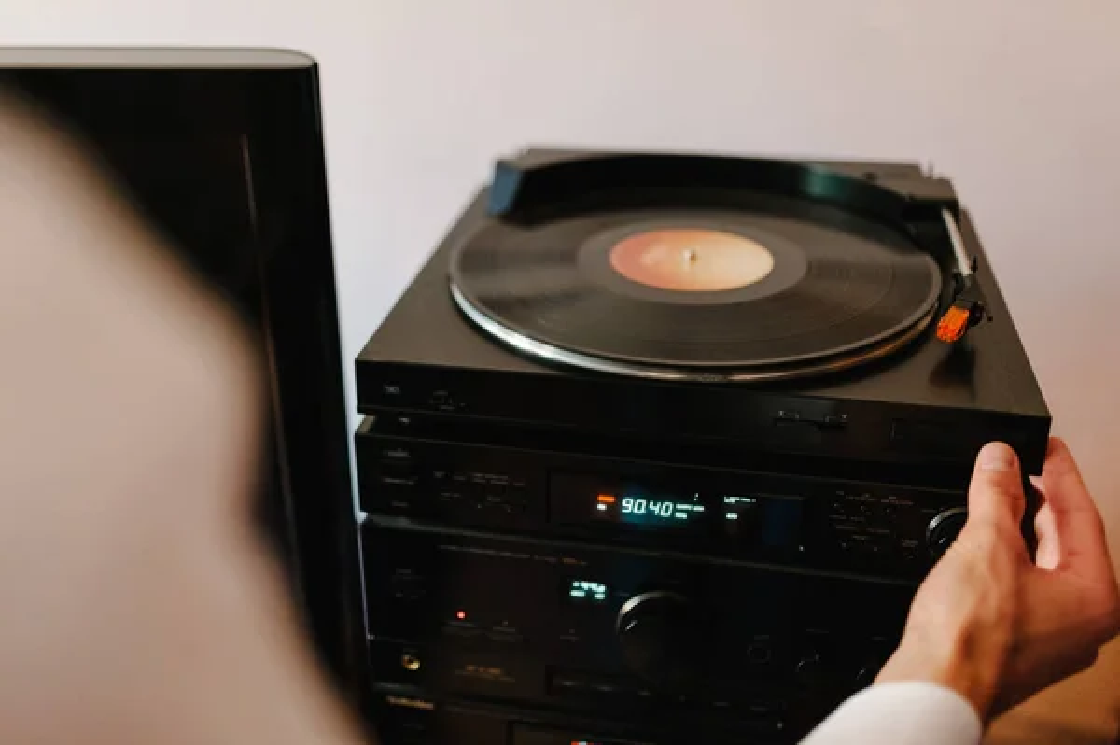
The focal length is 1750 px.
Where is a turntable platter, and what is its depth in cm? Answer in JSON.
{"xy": [700, 288], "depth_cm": 111.5}
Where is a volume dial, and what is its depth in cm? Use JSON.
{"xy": [659, 639], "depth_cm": 107.3}
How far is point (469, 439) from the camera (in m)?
1.07
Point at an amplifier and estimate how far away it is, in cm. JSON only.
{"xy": [659, 497], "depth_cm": 105.9}
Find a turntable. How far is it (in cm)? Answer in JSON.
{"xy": [715, 309], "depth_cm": 107.8}
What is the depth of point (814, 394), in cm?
101.0
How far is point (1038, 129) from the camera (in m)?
1.33
